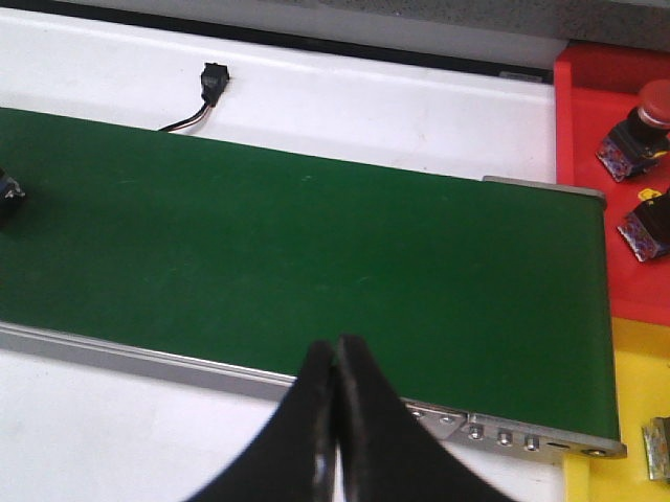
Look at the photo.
Question: Should the operator aim the camera further right or left to push the red tray seen at column 599, row 78 out of the frame sooner?
Answer: Left

Question: Sliding the red tray seen at column 599, row 78 straight sideways out of the frame, which way is the shorter trip, left or right?
Answer: Right

